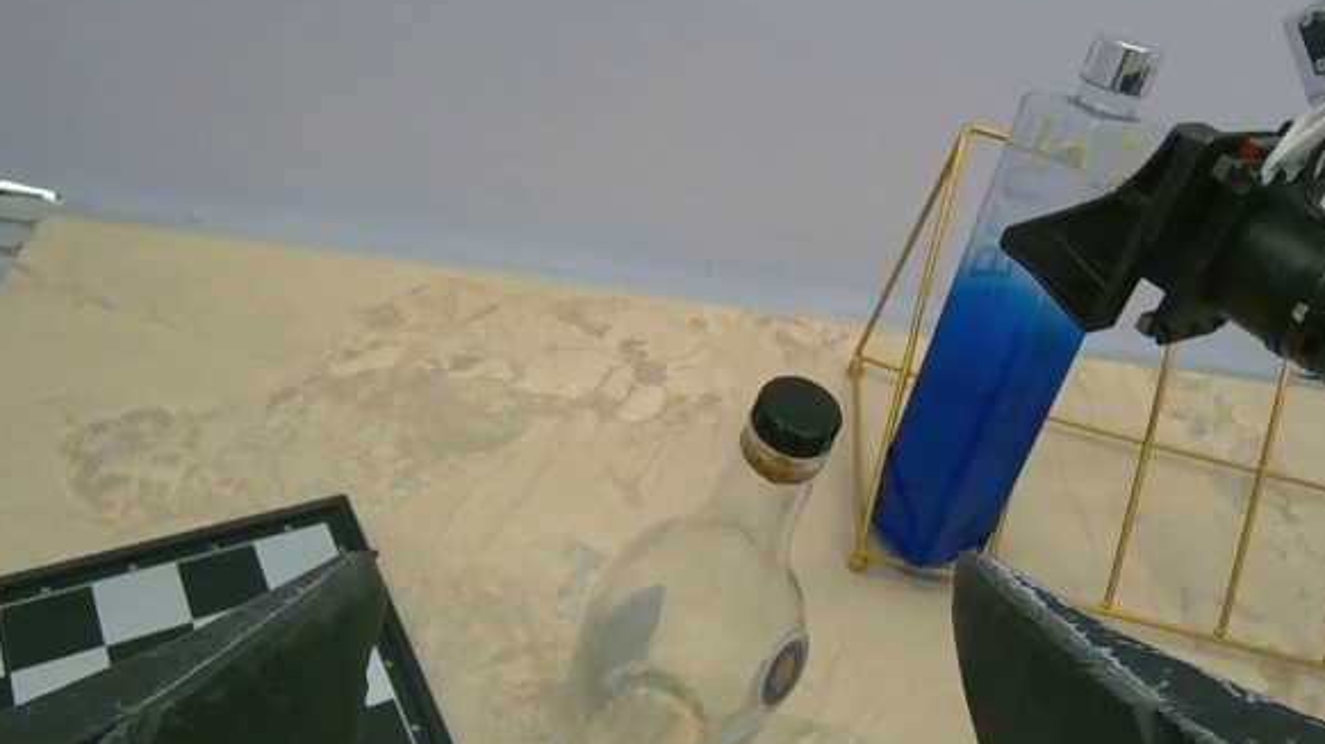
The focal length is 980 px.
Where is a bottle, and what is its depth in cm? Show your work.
Pixel: (693, 645)
Endpoints: (626, 548), (801, 675)
Size in pixels = √((801 - 626)² + (675 - 548)²) = 216 px
Real size ≈ 8.4 cm
Depth = focal length · real size / size in pixels = 980 · 8.4 / 216 = 38.1 cm
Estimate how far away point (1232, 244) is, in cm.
41.4
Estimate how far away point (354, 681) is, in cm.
13.4
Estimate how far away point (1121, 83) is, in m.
0.462
